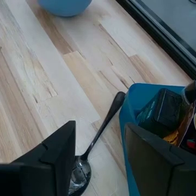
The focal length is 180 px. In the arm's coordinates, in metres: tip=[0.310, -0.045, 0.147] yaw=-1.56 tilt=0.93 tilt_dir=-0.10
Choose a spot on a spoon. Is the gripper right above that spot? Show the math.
Spoon: pixel (98, 132)
Going straight down, the gripper lands at: (76, 171)
Error right in the image ≈ 0.036 m
Error up in the image ≈ 0.062 m
Image right, in the arm's axes = (cos(yaw), sin(yaw)) = (cos(-1.56), sin(-1.56)) = (0.011, -1.000)
Image up, in the arm's axes = (-sin(yaw), cos(yaw)) = (1.000, 0.011)
Move = error right × image right + error up × image up = 0.036 × (0.011, -1.000) + 0.062 × (1.000, 0.011) = (0.062, -0.035) m
Target = tip + move = (0.310, -0.045) + (0.062, -0.035) = (0.372, -0.080) m
Distance to move = √(0.062² + (-0.035)²) = 0.071 m
Lined up (within 0.02 m)? 0.071 ≥ 0.02, so no
